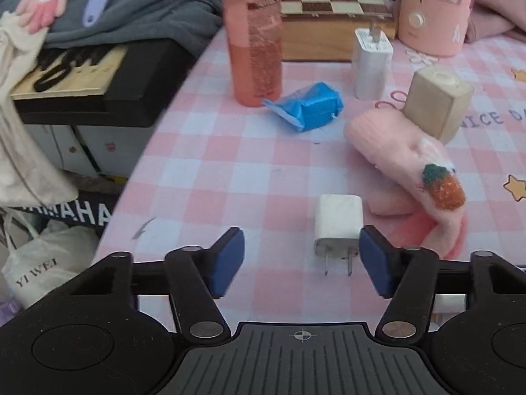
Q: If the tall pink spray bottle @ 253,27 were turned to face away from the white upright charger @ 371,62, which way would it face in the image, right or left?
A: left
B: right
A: A: left
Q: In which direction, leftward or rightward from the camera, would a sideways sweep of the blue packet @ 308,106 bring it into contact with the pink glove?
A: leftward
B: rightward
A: B: rightward
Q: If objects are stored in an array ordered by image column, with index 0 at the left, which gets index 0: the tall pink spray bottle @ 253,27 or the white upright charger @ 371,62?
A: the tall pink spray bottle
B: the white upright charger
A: A: the tall pink spray bottle
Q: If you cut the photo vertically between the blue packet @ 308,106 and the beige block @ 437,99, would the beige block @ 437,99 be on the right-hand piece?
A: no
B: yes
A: B: yes
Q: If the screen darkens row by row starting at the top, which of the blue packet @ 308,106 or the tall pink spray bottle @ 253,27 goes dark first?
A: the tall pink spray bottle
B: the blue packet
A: A: the tall pink spray bottle
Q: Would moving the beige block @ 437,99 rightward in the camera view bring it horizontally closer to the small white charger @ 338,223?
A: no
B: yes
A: A: no
